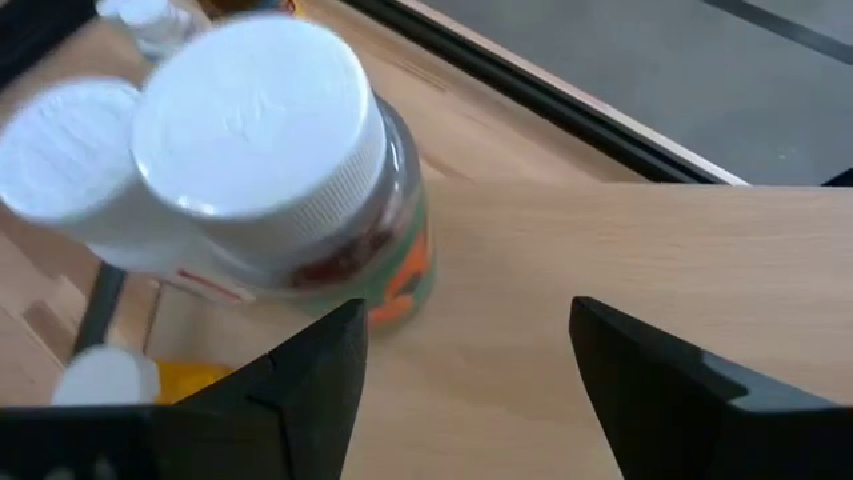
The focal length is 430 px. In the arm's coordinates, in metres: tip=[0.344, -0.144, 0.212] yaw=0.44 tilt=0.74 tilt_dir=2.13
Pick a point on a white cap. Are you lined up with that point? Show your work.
White cap: at (259, 128)
Where the gripper would land if lowered straight down: (480, 351)
Error right in the image ~ -0.040 m
Error up in the image ~ 0.028 m
Image right, in the arm's axes = (cos(yaw), sin(yaw)) = (cos(0.44), sin(0.44)) = (0.905, 0.426)
Image up, in the arm's axes = (-sin(yaw), cos(yaw)) = (-0.426, 0.905)
Move = error right * image right + error up * image up = -0.040 * (0.905, 0.426) + 0.028 * (-0.426, 0.905) = (-0.048, 0.008) m
New position = tip + move = (0.344, -0.144) + (-0.048, 0.008) = (0.296, -0.136) m
Length of the move = sqrt((-0.048)**2 + 0.008**2) = 0.049 m
Lined up (within 0.02 m)? 0.049 >= 0.02, so no
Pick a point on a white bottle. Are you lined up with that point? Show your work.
White bottle: at (72, 187)
Where the gripper would land if lowered straight down: (480, 351)
Error right in the image ~ -0.100 m
Error up in the image ~ 0.028 m
Image right, in the arm's axes = (cos(yaw), sin(yaw)) = (cos(0.44), sin(0.44)) = (0.905, 0.426)
Image up, in the arm's axes = (-sin(yaw), cos(yaw)) = (-0.426, 0.905)
Move = error right * image right + error up * image up = -0.100 * (0.905, 0.426) + 0.028 * (-0.426, 0.905) = (-0.102, -0.017) m
New position = tip + move = (0.344, -0.144) + (-0.102, -0.017) = (0.242, -0.161) m
Length of the move = sqrt((-0.102)**2 + (-0.017)**2) = 0.103 m
Lined up (within 0.02 m)? 0.103 >= 0.02, so no
